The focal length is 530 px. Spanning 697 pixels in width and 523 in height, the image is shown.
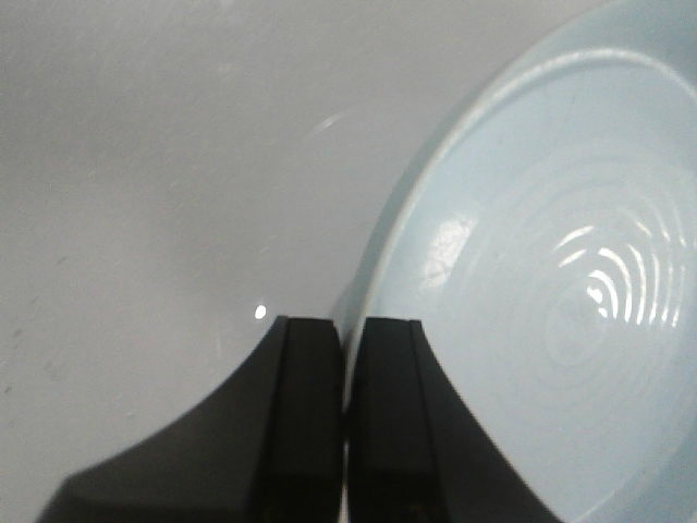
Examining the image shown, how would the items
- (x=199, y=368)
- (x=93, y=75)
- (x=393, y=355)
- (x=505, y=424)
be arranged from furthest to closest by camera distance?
(x=199, y=368) → (x=93, y=75) → (x=505, y=424) → (x=393, y=355)

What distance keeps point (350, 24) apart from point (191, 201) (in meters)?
0.094

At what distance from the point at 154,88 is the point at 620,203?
0.163 metres

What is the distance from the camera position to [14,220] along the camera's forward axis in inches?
7.58

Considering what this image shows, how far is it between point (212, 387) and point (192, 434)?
0.154m

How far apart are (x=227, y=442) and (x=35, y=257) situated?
0.524 ft

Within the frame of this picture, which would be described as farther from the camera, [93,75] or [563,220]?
[93,75]

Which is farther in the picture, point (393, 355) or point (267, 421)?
point (393, 355)

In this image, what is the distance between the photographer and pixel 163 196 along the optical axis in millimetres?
205

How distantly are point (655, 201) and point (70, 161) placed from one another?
0.646 feet

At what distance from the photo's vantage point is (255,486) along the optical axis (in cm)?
6.5

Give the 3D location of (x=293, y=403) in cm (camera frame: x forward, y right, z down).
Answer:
(8.5, -0.9, 2.6)

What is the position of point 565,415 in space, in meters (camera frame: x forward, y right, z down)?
(0.169, 0.068, 0.056)

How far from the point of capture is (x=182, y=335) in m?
0.214

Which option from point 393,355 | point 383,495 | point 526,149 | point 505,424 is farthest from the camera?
point 505,424

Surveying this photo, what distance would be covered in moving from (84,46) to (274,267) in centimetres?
10.6

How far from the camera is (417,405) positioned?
0.280 ft

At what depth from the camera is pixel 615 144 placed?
5.91 inches

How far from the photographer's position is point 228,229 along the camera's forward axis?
21.2 centimetres

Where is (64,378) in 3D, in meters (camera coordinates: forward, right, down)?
(0.204, -0.108, 0.054)

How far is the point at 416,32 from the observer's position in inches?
8.69

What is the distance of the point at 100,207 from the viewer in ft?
0.654

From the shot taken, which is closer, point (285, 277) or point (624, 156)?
point (624, 156)
